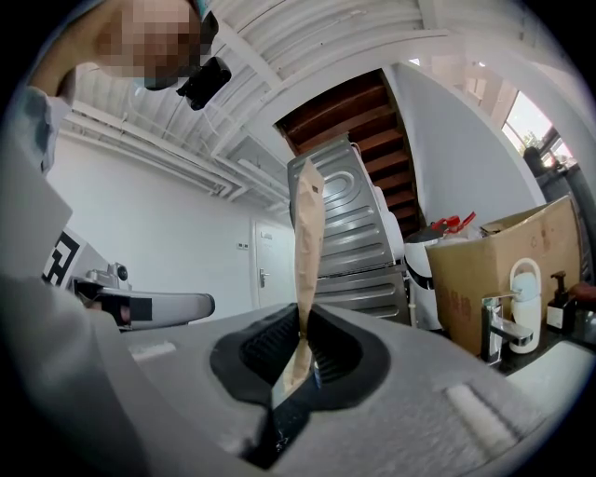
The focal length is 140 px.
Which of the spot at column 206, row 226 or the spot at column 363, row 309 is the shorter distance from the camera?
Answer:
The spot at column 363, row 309
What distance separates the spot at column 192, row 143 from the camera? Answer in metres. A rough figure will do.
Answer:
About 1.4 m
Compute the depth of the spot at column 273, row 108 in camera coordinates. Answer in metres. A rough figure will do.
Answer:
About 1.1 m
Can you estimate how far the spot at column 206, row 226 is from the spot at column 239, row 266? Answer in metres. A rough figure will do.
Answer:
About 0.8 m
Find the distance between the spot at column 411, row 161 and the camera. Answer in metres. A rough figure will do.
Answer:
About 1.3 m
